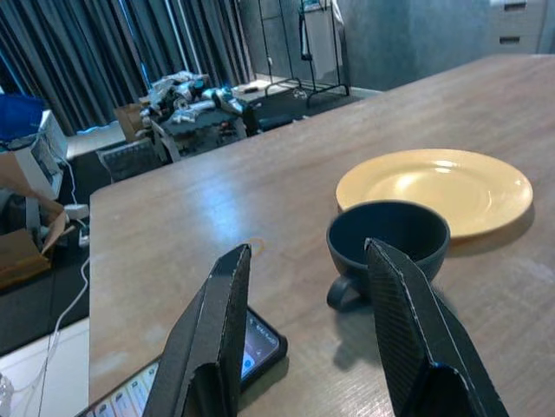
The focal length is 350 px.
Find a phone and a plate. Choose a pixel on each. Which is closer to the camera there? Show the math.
Phone: pixel (264, 351), depth ≈ 26.7 cm
Plate: pixel (479, 191), depth ≈ 41.5 cm
Compare the depths: 26.7 < 41.5
Closer to the camera: phone
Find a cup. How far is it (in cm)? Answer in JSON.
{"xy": [408, 226], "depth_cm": 31.7}
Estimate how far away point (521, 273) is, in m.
0.307
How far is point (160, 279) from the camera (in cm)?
40.2
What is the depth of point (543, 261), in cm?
31.5
